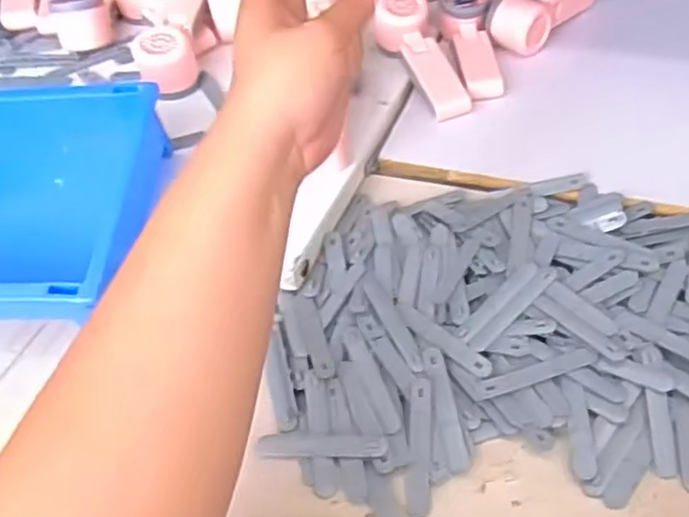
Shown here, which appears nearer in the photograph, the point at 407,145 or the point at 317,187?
the point at 317,187

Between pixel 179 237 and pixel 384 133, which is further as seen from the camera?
pixel 384 133

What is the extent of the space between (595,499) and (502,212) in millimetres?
255

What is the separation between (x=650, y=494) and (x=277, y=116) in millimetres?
334

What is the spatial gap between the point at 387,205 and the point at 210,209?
0.31 metres

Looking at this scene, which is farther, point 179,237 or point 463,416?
point 463,416

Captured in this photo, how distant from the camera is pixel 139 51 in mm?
711

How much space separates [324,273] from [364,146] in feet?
0.52

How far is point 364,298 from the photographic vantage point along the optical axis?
1.802 ft

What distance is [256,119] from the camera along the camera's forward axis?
14.15 inches

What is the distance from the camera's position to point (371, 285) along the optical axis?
1.829ft

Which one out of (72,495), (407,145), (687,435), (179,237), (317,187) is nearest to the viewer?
(72,495)

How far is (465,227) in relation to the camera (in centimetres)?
57.5

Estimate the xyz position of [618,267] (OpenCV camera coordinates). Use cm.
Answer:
(22.1, 0.7, 52.5)

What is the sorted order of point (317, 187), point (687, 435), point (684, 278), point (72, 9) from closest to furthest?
point (687, 435) → point (684, 278) → point (317, 187) → point (72, 9)

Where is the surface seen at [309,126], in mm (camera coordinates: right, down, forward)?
(-18, -73, 380)

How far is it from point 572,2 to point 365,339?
0.51m

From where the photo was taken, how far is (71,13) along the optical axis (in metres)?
0.79

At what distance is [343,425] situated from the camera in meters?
0.48

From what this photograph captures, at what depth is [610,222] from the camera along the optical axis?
0.56 m

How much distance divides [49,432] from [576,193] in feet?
1.53

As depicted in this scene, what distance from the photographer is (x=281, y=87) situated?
1.200ft

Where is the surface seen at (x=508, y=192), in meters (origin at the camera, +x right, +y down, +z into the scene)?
(0.153, -0.062, 0.619)
